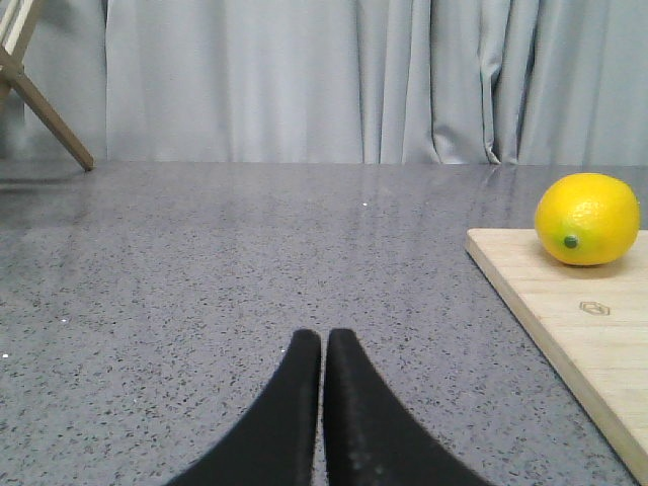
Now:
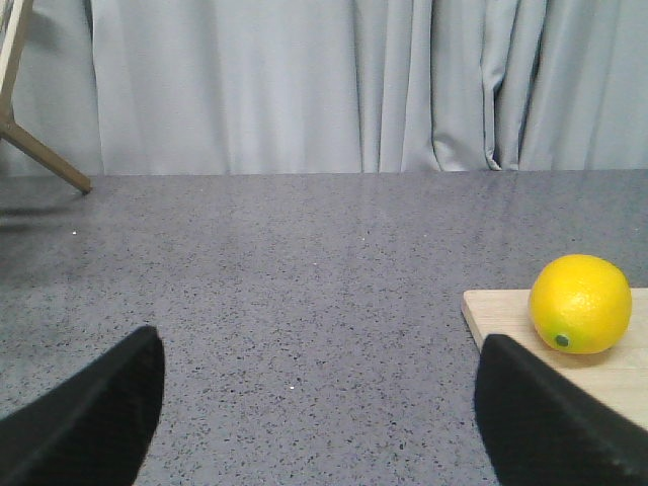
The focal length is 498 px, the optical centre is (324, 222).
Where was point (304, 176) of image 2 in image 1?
[305, 164]
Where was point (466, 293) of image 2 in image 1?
[470, 230]
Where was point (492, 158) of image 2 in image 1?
[491, 151]
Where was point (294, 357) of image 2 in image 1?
[294, 278]
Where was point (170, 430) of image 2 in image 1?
[164, 325]
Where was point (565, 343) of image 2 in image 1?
[573, 244]
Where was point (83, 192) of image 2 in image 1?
[85, 169]
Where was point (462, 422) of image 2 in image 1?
[469, 324]
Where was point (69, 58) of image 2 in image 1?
[82, 40]
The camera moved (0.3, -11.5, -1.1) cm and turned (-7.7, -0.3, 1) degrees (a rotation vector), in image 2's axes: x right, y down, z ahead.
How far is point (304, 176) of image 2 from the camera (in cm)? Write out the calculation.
In image 1: (305, 164)
Lens distortion: small
With the camera's turn undone = (305, 164) rotated by (7.7, 0.3, -1) degrees = (306, 95)
Shift in y = 95 − 176 = -81 px
Pixels from centre = 95 − 222 = -127 px
Depth = (focal length × move down − pixels from centre × move ahead) / shift = (498 × (-11.5) − (-127) × (-1.1)) / (-81) = (-5727 − 139.7) / (-81) = -5866.7 / (-81) = 72.4 cm
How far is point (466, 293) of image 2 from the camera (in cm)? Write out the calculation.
In image 1: (470, 230)
Lens distortion: small
With the camera's turn undone = (470, 230) rotated by (7.7, 0.3, -1) degrees = (473, 160)
Shift in y = 160 − 293 = -133 px
Pixels from centre = 160 − 222 = -62 px
Depth = (focal length × move down − pixels from centre × move ahead) / shift = (498 × (-11.5) − (-62) × (-1.1)) / (-133) = (-5727 − 68.2) / (-133) = -5795.2 / (-133) = 43.6 cm
